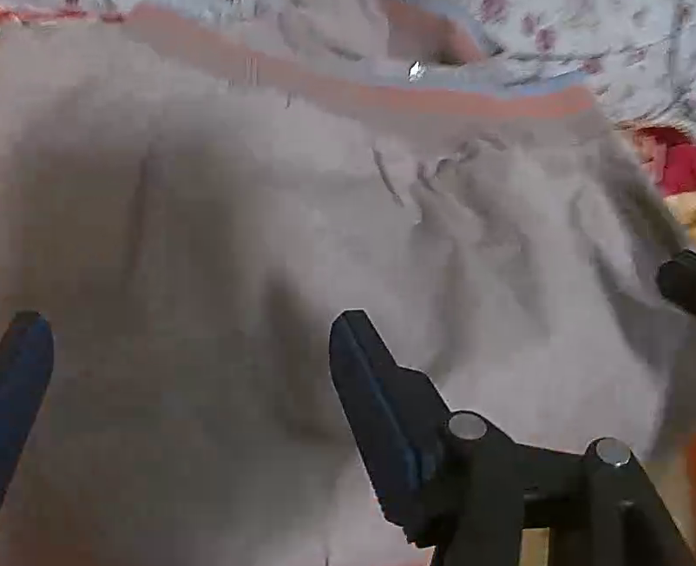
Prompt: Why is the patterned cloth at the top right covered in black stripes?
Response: It isn't striped; that cloth is white with a floral print.

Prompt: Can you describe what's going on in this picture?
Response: A black gripper with blue-lined fingers is held over a large, rumpled piece of pale fabric that looks like a garment. Behind it is a white cloth with a floral print, and some red and yellow items show at the right edge.

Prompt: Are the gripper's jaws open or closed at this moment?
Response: Open, spread apart

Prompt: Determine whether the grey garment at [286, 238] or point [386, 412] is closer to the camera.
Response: point [386, 412]

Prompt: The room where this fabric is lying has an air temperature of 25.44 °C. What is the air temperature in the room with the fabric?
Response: The air temperature in the room is 25.44 °C.

